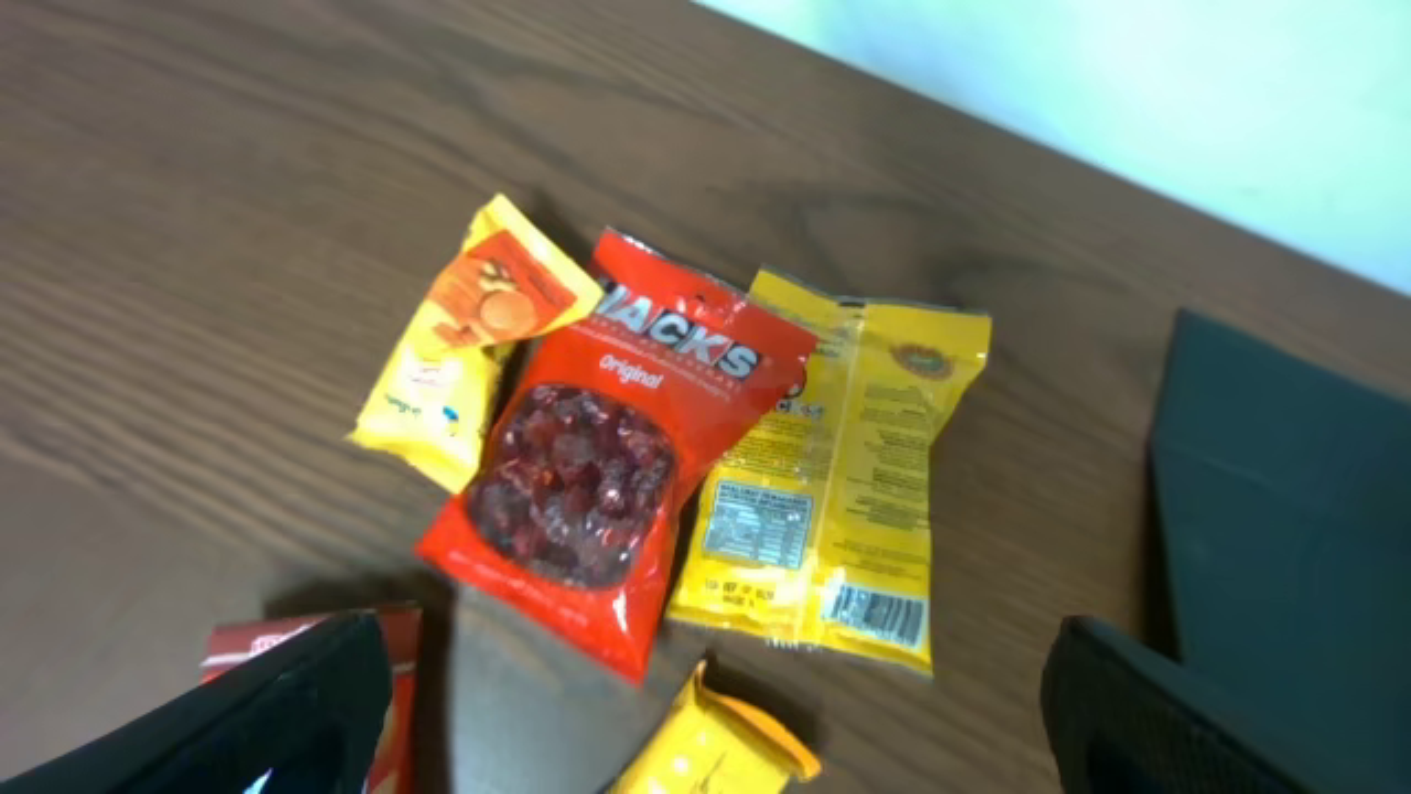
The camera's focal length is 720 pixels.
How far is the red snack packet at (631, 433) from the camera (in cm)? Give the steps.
Real span ~ 16.7 cm
Edges: (529, 613), (717, 284)
Apparent span = sqrt((717 - 529)**2 + (613 - 284)**2) = 379 px
Distance from the camera = focal length * real span / apparent span = 720 * 16.7 / 379 = 31.7 cm
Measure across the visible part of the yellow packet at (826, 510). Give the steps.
Real span ~ 16.2 cm
Edges: (798, 644), (870, 303)
Apparent span = sqrt((870 - 798)**2 + (644 - 303)**2) = 349 px
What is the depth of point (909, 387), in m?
0.33
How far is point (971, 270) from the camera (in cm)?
37.1
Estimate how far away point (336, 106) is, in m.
0.36
